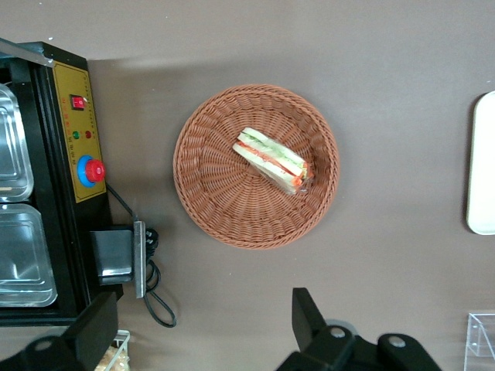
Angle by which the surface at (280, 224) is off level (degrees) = 51
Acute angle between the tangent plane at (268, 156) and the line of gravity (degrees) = 48
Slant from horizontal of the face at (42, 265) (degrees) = 7
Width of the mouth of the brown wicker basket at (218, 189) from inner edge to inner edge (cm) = 27.2
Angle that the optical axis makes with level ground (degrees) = 79
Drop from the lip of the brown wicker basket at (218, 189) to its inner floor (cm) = 4.6
